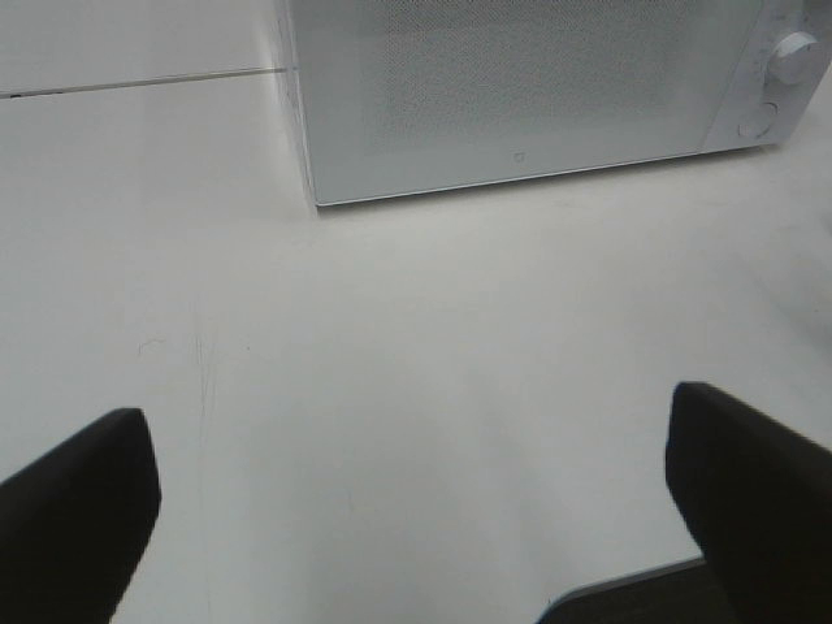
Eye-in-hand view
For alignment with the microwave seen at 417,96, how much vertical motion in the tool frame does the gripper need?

up by 3.3 centimetres

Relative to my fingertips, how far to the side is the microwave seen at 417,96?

right by 0.9 centimetres

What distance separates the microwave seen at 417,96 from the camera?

47.4 centimetres

